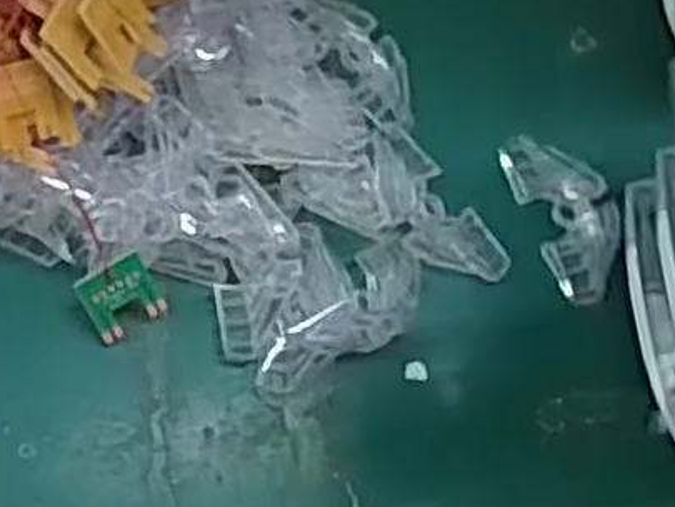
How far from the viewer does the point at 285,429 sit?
0.373 meters

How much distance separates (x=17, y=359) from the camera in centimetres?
35.6

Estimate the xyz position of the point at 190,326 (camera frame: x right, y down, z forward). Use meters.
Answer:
(-0.052, 0.025, 0.375)

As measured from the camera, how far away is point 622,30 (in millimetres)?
450

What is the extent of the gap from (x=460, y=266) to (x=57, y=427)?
0.155 m

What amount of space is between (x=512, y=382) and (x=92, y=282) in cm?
15.7

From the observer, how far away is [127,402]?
0.361m

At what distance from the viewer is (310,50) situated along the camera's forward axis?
0.397 meters

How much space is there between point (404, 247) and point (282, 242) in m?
0.045

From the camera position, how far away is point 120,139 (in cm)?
36.6

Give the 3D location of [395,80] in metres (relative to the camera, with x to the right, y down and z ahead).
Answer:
(0.019, -0.064, 0.420)

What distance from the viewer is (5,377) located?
0.353m

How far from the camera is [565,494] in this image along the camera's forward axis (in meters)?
0.403

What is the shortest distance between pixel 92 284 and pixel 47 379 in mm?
37

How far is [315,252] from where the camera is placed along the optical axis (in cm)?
39.3

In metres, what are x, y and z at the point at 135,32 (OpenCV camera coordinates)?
(-0.067, -0.072, 0.352)
